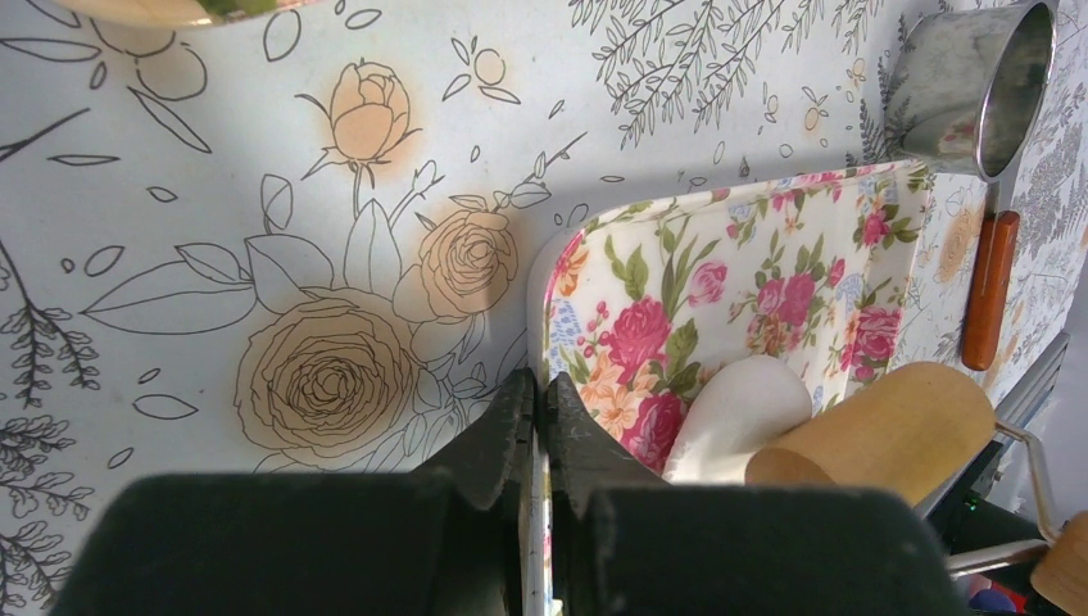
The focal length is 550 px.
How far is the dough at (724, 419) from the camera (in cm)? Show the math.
True size ≈ 3.1 cm
Edges: (699, 392), (755, 452)
Apparent size = √((755 - 699)² + (452 - 392)²) = 82 px
Depth = focal length × true size / apparent size = 550 × 3.1 / 82 = 20.8 cm
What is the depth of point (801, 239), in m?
0.213
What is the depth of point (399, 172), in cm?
11.5
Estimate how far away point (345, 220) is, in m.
0.111
